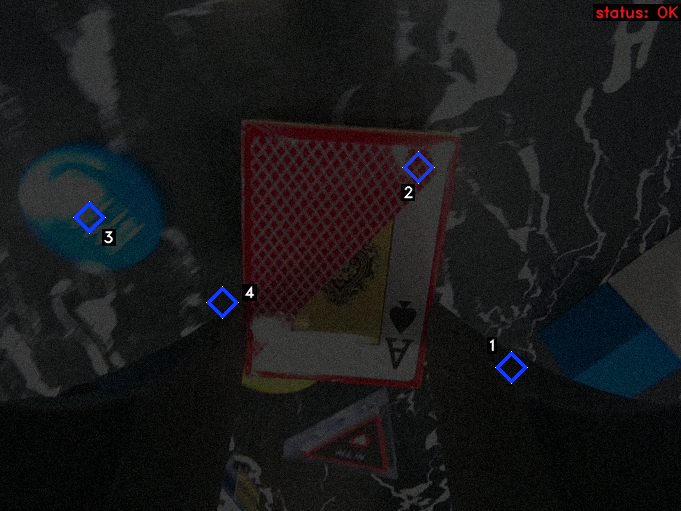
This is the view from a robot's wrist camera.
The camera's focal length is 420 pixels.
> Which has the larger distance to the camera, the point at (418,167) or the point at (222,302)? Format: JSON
{"result": "point at (222,302)"}
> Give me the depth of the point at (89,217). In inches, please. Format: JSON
{"result_in": 6.2}
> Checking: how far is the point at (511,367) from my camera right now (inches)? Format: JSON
{"result_in": 3.5}
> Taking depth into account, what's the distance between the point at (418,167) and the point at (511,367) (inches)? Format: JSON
{"result_in": 2.5}
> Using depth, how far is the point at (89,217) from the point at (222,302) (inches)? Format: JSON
{"result_in": 2.5}
